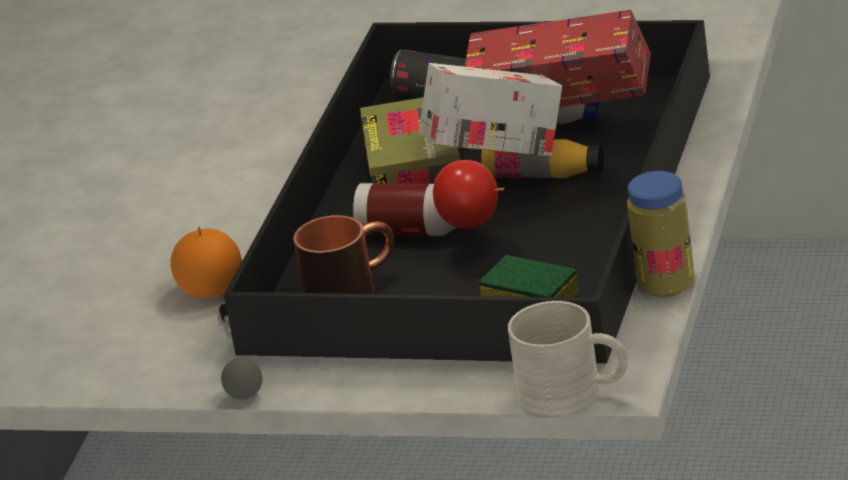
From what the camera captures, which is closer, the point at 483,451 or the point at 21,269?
the point at 21,269

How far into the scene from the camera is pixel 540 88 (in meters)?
3.530

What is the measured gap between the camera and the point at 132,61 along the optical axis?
4.030m

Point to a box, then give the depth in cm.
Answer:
(571, 55), 357.6 cm

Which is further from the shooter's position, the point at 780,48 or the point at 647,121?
the point at 780,48

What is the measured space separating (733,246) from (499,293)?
1.680 m

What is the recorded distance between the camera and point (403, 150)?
3.611 meters

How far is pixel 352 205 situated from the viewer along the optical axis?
3.640 metres

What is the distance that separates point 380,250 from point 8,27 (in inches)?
32.78

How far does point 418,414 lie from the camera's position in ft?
10.725

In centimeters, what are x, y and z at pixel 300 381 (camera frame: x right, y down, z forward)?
(-12.7, 14.6, 335.0)

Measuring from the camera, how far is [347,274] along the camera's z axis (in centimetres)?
342.9

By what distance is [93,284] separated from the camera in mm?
3577

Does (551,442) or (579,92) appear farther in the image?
(551,442)

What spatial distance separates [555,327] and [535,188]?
37.4 cm

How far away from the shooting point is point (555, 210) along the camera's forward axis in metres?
3.568

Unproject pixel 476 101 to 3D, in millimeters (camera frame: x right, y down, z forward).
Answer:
(57, -150, 3513)

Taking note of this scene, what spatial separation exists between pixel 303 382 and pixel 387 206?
0.904ft
